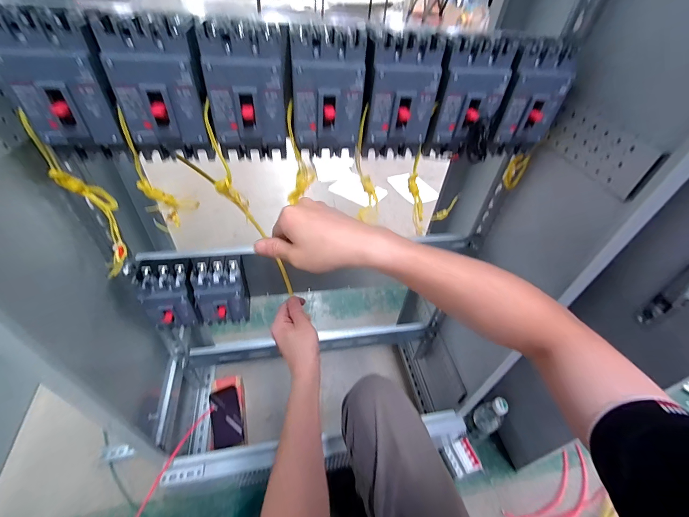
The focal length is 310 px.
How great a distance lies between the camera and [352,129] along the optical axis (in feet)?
1.184

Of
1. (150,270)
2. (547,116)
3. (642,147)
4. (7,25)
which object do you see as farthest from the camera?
(150,270)

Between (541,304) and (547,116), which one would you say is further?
(547,116)

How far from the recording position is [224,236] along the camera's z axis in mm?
1025

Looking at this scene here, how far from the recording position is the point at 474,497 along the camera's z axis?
2.621ft

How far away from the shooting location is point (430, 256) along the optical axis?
1.013ft

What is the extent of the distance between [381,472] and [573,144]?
1.782 feet

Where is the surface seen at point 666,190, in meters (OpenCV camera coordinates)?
(0.344, -0.073, 0.334)

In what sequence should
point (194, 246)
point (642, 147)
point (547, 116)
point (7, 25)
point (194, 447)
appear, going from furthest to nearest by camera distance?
point (194, 246) → point (194, 447) → point (547, 116) → point (642, 147) → point (7, 25)

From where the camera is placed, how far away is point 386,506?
455mm

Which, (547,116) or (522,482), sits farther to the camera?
(522,482)

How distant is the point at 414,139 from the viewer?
15.07 inches

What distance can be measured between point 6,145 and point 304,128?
319 mm

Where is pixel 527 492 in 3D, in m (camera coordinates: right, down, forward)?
(0.491, 0.626, 0.838)

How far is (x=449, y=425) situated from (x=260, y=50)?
3.073 feet

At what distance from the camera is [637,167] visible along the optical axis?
354mm

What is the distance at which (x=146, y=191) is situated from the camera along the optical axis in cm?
36.9

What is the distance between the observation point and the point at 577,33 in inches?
15.68

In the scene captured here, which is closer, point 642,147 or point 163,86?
point 163,86

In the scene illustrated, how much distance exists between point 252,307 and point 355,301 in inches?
15.17

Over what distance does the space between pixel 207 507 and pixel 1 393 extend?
64.1 cm

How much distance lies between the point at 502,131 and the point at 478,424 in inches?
29.91

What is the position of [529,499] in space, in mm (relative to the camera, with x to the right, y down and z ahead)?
(493, 642, 832)
